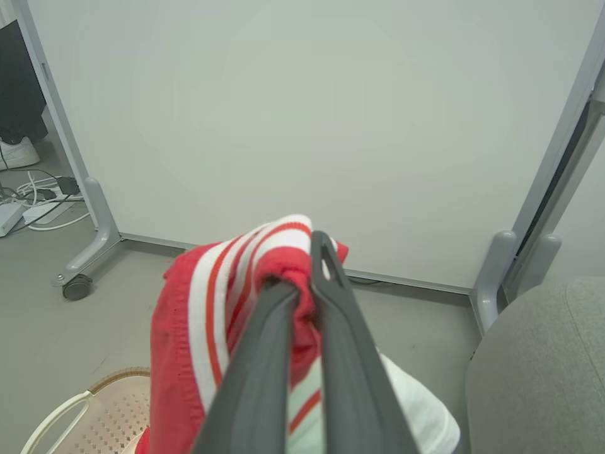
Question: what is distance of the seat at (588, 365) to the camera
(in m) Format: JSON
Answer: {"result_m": 0.257}

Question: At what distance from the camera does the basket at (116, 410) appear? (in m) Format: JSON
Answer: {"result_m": 0.445}

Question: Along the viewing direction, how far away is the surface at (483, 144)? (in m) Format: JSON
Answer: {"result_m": 0.503}

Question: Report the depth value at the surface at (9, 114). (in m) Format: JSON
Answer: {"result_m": 1.257}

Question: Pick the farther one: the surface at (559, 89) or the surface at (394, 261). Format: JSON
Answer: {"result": "surface at (394, 261)"}

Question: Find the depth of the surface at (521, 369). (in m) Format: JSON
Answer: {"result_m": 0.316}

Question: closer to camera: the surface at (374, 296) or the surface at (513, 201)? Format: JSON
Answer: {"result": "surface at (513, 201)"}

